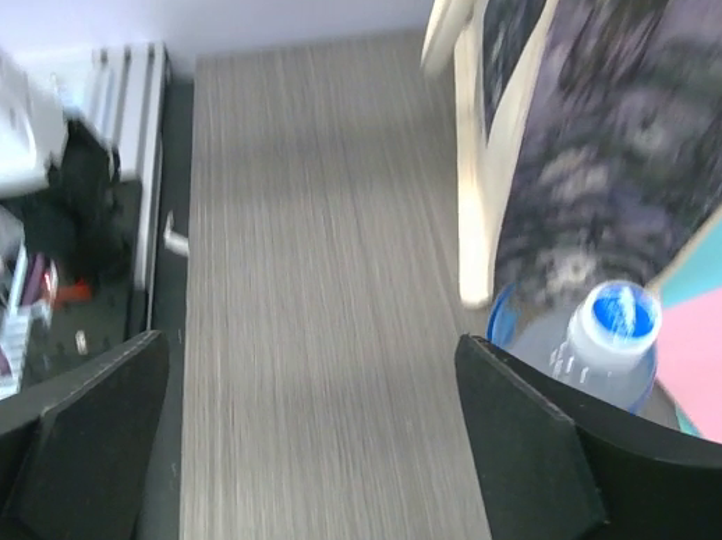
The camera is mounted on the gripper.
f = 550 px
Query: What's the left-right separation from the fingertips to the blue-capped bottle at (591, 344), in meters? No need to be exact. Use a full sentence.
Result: The lateral move that lines the hand up with the blue-capped bottle at (591, 344) is 0.11 meters right.
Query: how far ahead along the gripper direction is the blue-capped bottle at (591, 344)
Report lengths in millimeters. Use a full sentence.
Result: Along the tool axis, the blue-capped bottle at (591, 344) sits beyond the tool tip by 40 millimeters.
